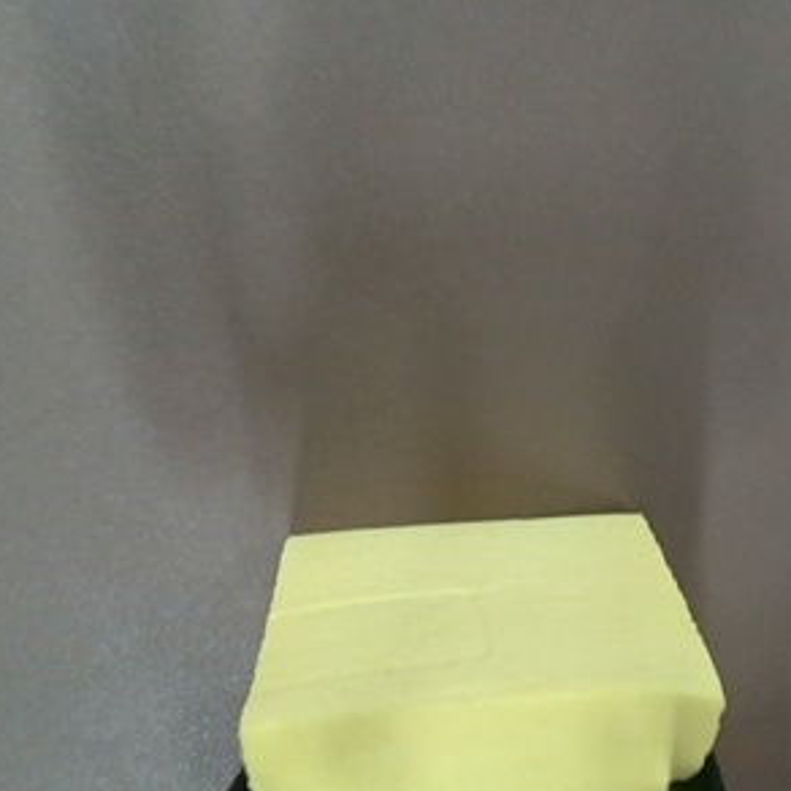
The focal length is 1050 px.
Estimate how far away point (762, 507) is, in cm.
18.8
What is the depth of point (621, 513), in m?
0.184
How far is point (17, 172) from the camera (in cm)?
15.3
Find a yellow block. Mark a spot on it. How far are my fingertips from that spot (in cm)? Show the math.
Where the fingertips would meet: pixel (484, 773), depth: about 16.4 cm
Yellow block: pixel (483, 697), depth: about 12.4 cm
Ahead = object depth - fingertip depth = 12.4 - 16.4 = -4.0 cm
Right of the fingertips: about 0.2 cm
Down from the fingertips: about -2.3 cm
Total distance = sqrt(ahead^2 + right^2 + down^2) = sqrt((-4.0)^2 + 0.2^2 + (-2.3)^2) = 4.6 cm
